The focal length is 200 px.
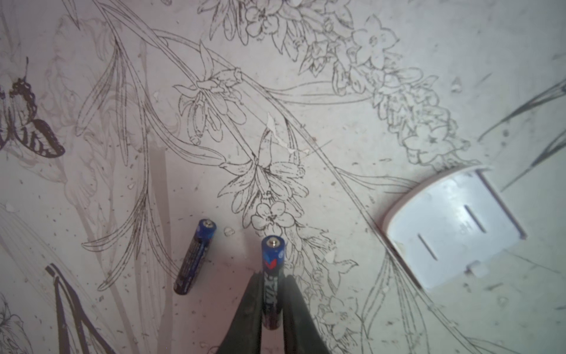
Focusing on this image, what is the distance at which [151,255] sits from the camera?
127 mm

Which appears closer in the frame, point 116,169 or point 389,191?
point 389,191

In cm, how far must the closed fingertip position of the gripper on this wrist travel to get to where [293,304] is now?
2.4

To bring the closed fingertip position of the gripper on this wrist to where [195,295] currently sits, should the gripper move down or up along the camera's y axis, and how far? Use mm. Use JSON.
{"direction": "down", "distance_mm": 20}

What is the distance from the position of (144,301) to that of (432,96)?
19.7 cm

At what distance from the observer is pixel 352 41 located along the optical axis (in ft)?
0.32

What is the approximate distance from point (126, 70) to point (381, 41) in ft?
0.47

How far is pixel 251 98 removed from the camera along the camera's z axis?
109 millimetres

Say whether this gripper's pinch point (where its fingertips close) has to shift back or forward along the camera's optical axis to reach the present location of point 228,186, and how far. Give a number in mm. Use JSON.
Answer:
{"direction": "forward", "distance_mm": 20}

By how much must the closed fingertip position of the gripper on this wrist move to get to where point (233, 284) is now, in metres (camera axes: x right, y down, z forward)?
(-0.022, 0.011, 0.023)

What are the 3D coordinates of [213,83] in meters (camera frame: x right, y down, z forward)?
(-0.032, -0.047, 0.112)

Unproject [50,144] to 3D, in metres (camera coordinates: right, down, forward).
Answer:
(-0.153, -0.018, 0.137)

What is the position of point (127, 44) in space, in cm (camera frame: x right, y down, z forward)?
(-8.7, -7.3, 12.1)

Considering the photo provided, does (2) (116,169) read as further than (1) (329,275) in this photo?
Yes

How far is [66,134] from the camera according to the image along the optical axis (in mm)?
134

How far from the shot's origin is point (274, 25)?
104mm

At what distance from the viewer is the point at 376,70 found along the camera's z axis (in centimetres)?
9.6

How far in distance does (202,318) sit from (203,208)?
0.07 m

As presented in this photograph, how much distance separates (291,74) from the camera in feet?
0.34

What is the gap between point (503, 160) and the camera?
0.09 metres

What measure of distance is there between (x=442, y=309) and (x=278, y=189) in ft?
0.32

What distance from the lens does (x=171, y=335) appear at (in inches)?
5.04

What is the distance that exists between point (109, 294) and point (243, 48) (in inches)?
6.76

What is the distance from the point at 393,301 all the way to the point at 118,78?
19.6cm
